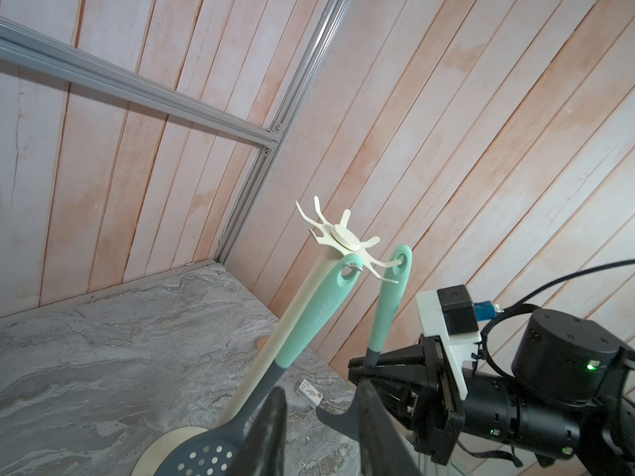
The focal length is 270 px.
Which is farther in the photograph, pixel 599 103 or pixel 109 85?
pixel 599 103

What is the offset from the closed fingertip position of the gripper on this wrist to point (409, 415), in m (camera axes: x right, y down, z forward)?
(0.089, 0.111, 0.163)

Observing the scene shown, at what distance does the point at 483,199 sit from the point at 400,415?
0.493 meters

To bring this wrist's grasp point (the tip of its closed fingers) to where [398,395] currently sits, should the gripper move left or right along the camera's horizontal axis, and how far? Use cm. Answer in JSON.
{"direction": "right", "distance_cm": 8.1}

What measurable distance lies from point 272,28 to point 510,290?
28.32 inches

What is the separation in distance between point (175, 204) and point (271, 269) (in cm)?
30.8

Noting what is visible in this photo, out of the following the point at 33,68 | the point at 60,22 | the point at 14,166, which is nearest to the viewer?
the point at 33,68

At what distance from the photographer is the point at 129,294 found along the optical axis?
54.4 cm

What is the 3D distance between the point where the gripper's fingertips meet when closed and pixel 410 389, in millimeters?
202

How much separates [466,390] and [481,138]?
1.701 ft

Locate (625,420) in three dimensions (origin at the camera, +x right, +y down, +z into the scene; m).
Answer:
(0.250, 0.139, 0.207)

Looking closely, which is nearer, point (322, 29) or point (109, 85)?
point (109, 85)

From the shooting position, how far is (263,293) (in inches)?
31.81

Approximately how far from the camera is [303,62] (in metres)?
0.647

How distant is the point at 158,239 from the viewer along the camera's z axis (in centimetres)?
59.6

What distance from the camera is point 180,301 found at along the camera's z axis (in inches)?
23.55

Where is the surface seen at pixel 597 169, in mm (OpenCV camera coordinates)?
(540, -124, 505)

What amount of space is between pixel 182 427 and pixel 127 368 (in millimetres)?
128

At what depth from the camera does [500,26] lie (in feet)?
1.769

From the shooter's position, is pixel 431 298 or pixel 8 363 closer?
pixel 431 298

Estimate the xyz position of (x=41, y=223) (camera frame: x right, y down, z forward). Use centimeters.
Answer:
(-40.4, -2.0, 39.8)

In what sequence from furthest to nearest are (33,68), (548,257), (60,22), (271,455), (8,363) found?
(548,257) → (8,363) → (60,22) → (33,68) → (271,455)

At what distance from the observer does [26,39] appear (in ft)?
0.907

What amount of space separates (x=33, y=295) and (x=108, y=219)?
6.07 inches

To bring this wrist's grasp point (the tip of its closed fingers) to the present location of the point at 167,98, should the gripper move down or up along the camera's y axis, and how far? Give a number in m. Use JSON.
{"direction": "up", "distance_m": 0.252}

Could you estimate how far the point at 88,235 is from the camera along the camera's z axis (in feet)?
1.524

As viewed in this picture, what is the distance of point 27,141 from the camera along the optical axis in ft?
1.118
